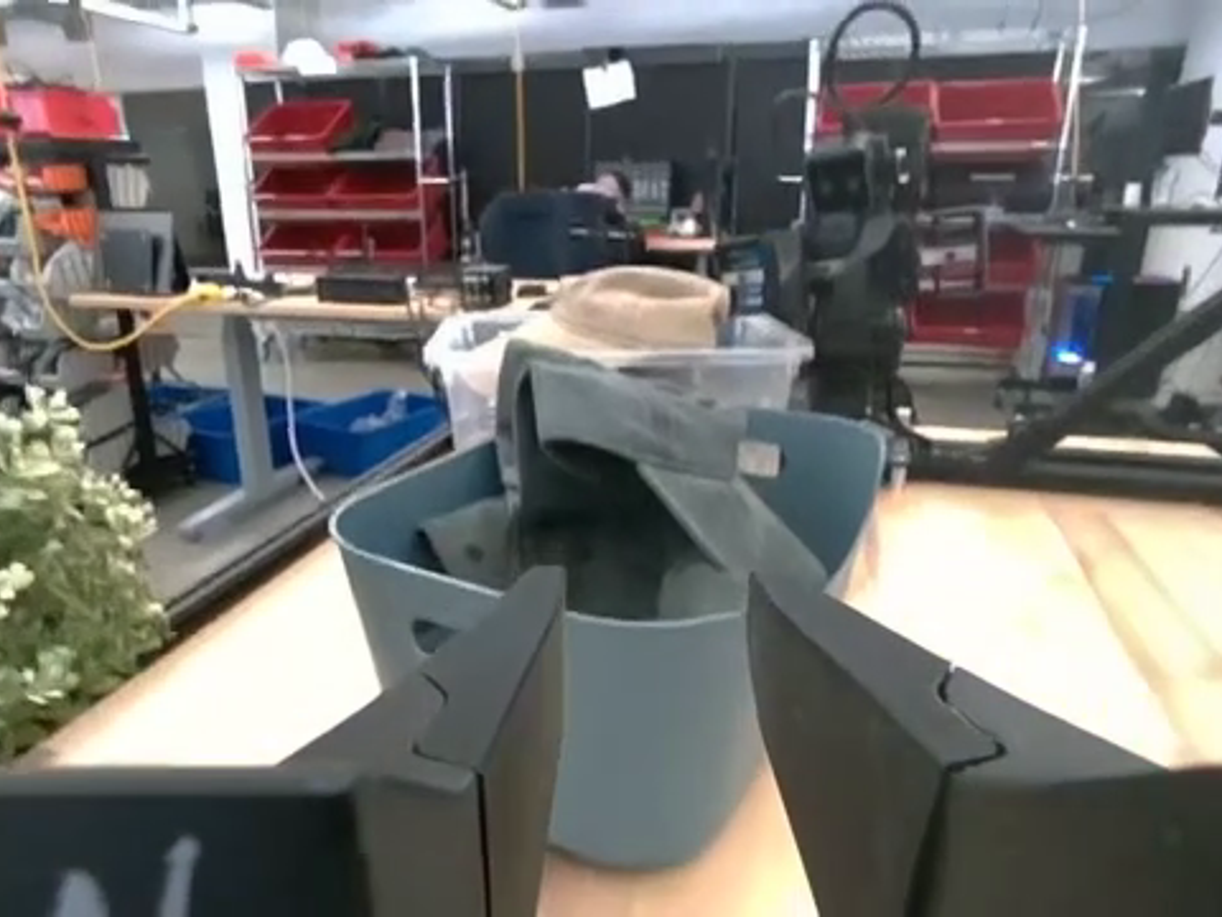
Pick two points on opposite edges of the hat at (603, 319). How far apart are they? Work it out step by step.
Actual size ≈ 16.8 cm
Opposite edges: (478, 347), (727, 293)
Apparent size = √((727 - 478)² + (347 - 293)²) = 255 px
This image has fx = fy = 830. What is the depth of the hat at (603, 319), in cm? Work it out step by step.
Distance from the camera = focal length · actual size / apparent size = 830 · 16.8 / 255 = 54.7 cm
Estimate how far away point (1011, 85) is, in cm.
387.1
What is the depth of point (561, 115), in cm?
438.0
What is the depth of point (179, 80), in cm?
483.5
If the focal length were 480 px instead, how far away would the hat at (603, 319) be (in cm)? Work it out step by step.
Distance from the camera = focal length · actual size / apparent size = 480 · 16.8 / 255 = 31.6 cm
